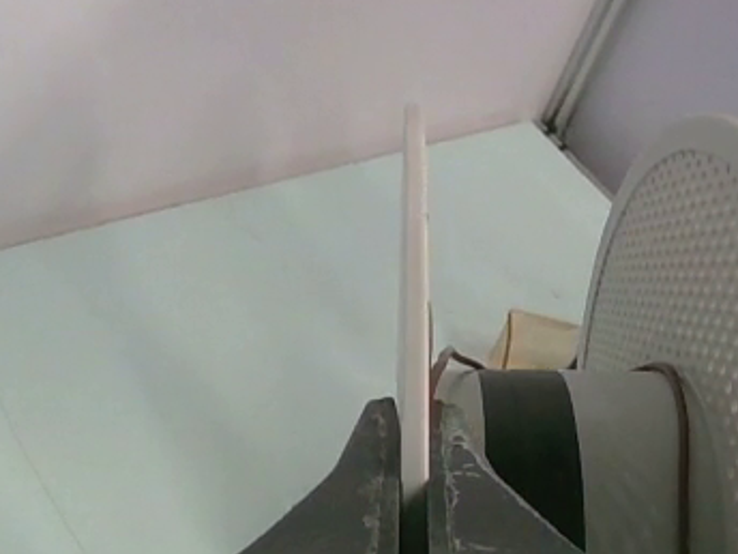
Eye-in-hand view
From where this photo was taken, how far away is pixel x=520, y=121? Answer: ~1.041 metres
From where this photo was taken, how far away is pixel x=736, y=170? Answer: ~0.156 metres
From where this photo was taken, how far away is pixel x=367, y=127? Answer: ~0.891 metres
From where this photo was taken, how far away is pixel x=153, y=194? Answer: ~0.781 metres
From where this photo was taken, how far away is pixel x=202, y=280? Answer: ~0.745 metres
